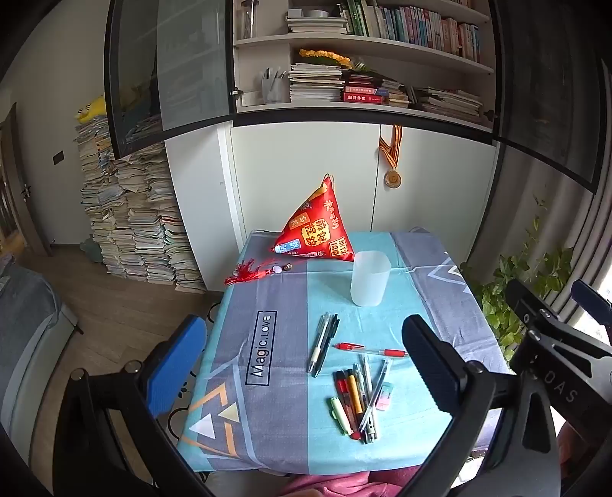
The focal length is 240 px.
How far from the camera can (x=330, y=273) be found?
555mm

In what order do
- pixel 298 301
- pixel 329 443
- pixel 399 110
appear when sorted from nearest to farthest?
pixel 329 443 → pixel 298 301 → pixel 399 110

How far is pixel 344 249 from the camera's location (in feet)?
1.86

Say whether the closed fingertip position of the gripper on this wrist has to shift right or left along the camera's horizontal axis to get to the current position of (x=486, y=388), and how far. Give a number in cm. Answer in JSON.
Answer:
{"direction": "right", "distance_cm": 5.9}

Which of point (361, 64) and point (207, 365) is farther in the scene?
point (361, 64)

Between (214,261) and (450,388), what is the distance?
1.05 metres

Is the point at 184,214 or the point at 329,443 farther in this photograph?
the point at 184,214

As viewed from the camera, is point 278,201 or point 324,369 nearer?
point 324,369

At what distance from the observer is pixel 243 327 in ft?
1.40

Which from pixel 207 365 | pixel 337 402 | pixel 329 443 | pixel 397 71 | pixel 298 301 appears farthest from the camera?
pixel 397 71

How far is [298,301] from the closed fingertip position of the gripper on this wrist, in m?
0.36

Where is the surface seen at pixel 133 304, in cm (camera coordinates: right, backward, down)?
(-105.0, -110.6, 32.9)

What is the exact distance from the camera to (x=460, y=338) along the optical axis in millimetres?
375

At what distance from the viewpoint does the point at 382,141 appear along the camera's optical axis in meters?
0.72

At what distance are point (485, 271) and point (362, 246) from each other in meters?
0.74

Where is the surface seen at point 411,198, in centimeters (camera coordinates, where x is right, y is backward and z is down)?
(40.5, -83.8, -20.1)

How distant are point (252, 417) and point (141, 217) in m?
1.14

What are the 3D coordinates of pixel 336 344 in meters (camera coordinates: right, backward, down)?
(0.052, -0.394, 0.170)

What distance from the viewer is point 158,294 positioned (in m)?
1.18

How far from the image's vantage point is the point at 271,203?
89.0cm

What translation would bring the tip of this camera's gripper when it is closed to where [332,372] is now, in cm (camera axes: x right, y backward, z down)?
(4.2, -22.0, 16.9)

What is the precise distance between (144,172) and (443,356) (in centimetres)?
117.7

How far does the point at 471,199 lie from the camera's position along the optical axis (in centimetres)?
80.8

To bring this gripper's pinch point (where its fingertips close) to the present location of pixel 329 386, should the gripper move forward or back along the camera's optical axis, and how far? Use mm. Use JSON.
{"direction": "forward", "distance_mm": 198}

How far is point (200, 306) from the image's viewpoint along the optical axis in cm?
114.1

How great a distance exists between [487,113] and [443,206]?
0.48m

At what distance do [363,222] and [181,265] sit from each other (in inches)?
37.09
